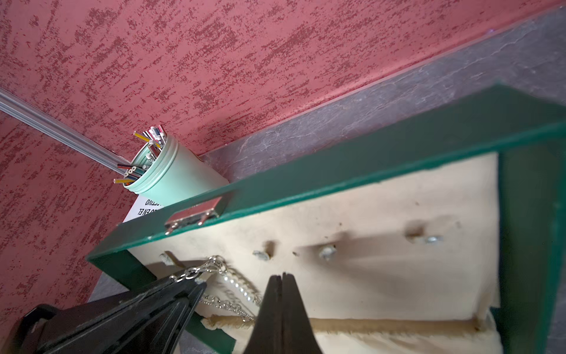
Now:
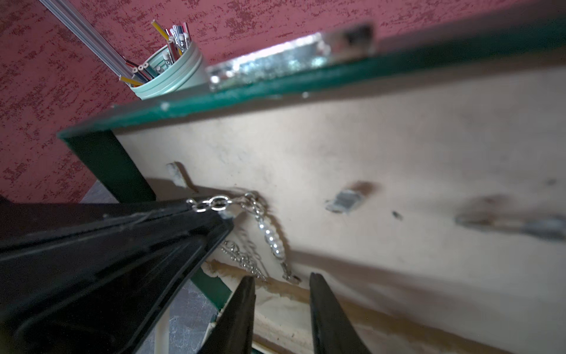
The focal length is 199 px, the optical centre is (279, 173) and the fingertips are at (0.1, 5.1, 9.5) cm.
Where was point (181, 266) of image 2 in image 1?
[175, 322]
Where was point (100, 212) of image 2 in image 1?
[117, 300]
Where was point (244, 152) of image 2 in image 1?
[204, 238]
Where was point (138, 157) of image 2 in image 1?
[140, 255]
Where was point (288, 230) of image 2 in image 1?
[249, 276]
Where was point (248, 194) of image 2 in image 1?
[213, 259]
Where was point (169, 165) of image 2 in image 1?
[161, 255]
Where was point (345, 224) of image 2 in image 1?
[275, 265]
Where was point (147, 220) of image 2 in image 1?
[146, 297]
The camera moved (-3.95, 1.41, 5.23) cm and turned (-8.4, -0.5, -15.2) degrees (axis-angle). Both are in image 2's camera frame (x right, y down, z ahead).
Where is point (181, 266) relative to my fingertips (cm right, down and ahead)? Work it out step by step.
In image 1: (175, 322)
Lens distortion: small, but non-square pixels can throw off triangulation
Depth ≈ 8.8 cm
Right of the camera ≈ -4.3 cm
Down from the camera ≈ 3.8 cm
Offset = (right, down, depth) − fingertips = (-4.3, 3.8, 8.8) − (0.1, 5.1, 9.5) = (-4.4, -1.3, -0.7) cm
Between the fingers? maybe
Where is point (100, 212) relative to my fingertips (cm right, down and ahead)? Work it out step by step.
In image 1: (117, 300)
Lens distortion: small, but non-square pixels can throw off triangulation
Depth ≈ 7.5 cm
Right of the camera = (x − centre x) × depth / focal length = (100 − 279) × 7.5 / 199 = -6.7 cm
Down from the camera = (y − centre y) × depth / focal length = (212 − 173) × 7.5 / 199 = 1.5 cm
Offset = (right, down, depth) − fingertips = (-6.7, 1.5, 7.5) − (0.1, 5.1, 9.5) = (-6.8, -3.6, -2.0) cm
Between the fingers? no
